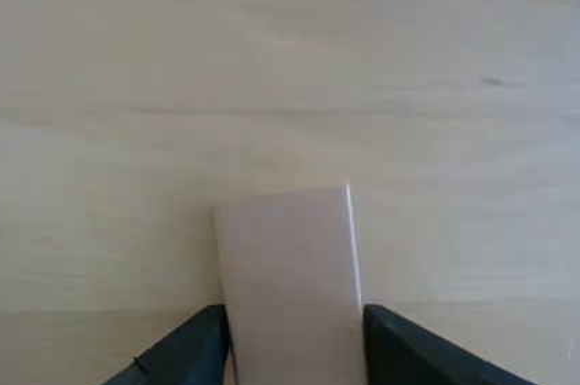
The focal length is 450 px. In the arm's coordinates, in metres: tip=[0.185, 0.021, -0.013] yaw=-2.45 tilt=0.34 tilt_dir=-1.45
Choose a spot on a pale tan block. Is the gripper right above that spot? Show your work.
Pale tan block: pixel (295, 321)
Where the gripper would land: (285, 326)
Error right in the picture ≈ -0.001 m
Error up in the picture ≈ 0.005 m
Picture right, in the arm's axes = (cos(yaw), sin(yaw)) = (cos(-2.45), sin(-2.45)) = (-0.770, -0.638)
Picture up, in the arm's axes = (-sin(yaw), cos(yaw)) = (0.638, -0.770)
Move = error right · picture right + error up · picture up = -0.001 · (-0.770, -0.638) + 0.005 · (0.638, -0.770) = (0.004, -0.003) m
Target = tip + move = (0.185, 0.021) + (0.004, -0.003) = (0.189, 0.018) m
Length of the move = √(0.004² + (-0.003)²) = 0.005 m
Lined up (within 0.02 m)? 0.005 < 0.02, so yes
